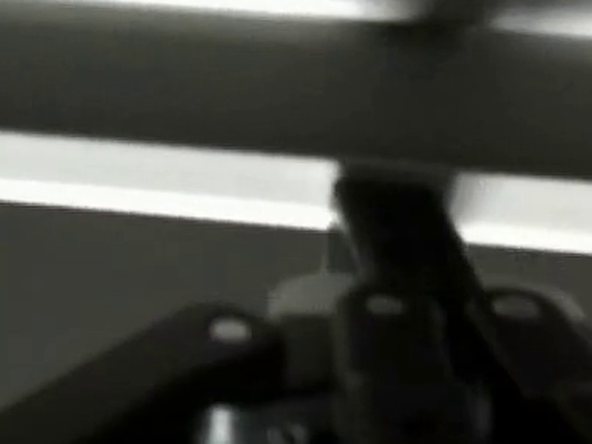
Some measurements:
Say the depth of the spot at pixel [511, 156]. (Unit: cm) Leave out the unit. 17.4
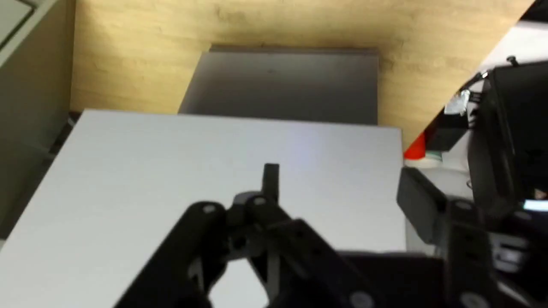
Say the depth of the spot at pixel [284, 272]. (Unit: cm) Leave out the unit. 10.1
